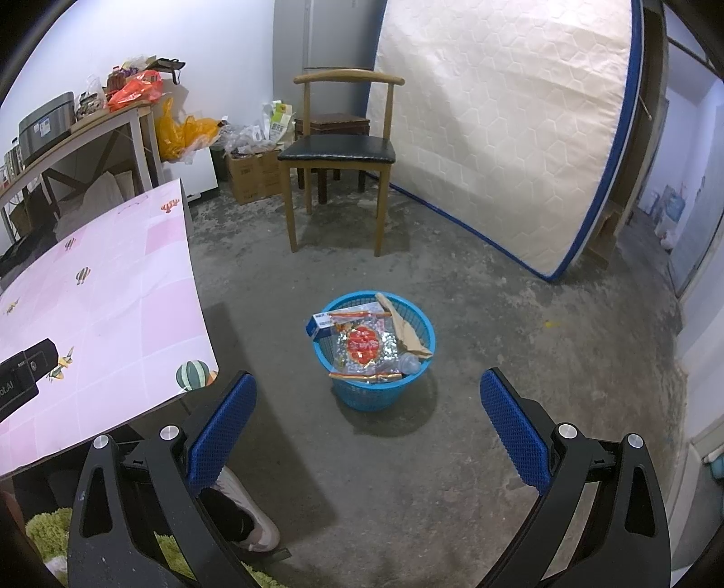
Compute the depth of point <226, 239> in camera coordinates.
45 in
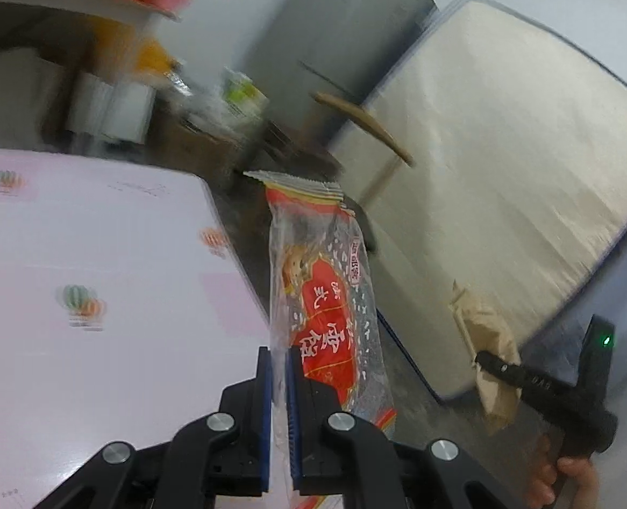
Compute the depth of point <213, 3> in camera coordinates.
59 in
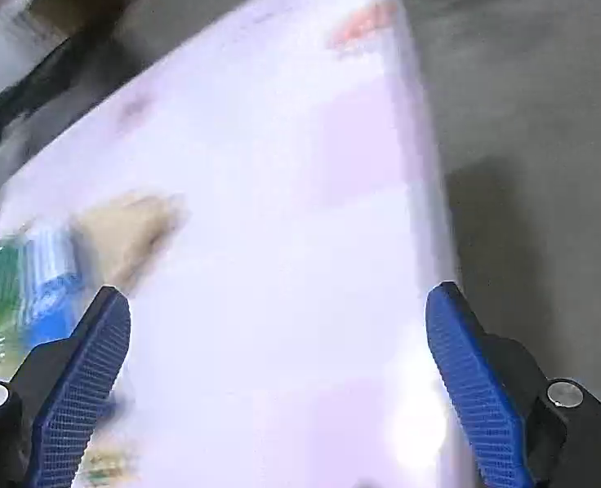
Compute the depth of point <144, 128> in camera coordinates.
18 in
